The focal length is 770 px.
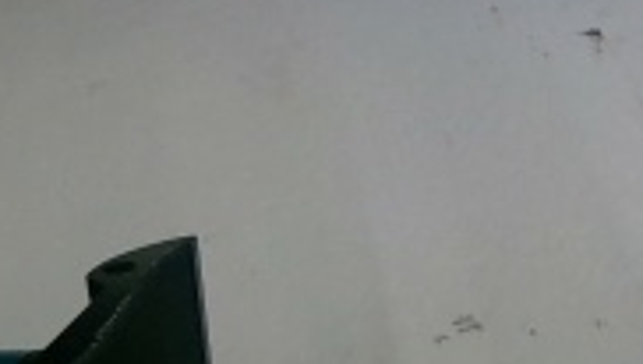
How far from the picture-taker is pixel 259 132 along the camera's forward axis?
29.0 cm

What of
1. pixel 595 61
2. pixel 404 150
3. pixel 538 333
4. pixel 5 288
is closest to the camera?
pixel 538 333

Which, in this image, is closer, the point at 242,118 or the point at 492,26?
the point at 242,118

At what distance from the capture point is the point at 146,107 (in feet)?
0.983

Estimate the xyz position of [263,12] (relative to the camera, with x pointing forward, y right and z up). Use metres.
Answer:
(0.326, -0.022, 0.069)

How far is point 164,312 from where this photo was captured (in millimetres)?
93

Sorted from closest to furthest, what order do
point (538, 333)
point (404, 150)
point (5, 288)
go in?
point (538, 333) < point (5, 288) < point (404, 150)

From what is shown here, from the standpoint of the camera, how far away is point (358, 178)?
0.276 m

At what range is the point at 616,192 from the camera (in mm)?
268

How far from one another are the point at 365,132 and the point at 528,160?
6.1 cm

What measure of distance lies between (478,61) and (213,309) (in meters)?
0.143

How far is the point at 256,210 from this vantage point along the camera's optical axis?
0.888 ft

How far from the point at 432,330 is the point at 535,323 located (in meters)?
0.033

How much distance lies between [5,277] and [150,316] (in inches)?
7.51

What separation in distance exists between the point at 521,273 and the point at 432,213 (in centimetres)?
3.7

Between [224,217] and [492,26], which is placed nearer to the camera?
[224,217]

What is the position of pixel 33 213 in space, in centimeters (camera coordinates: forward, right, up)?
(27.5, -9.6, -1.1)

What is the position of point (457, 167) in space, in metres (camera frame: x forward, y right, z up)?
(0.277, 0.050, 0.005)

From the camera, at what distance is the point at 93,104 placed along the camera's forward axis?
30.1 cm

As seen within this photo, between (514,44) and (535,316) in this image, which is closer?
(535,316)

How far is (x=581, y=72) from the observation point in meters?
0.301

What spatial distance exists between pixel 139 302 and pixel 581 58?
26.0 centimetres

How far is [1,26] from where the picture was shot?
327 millimetres
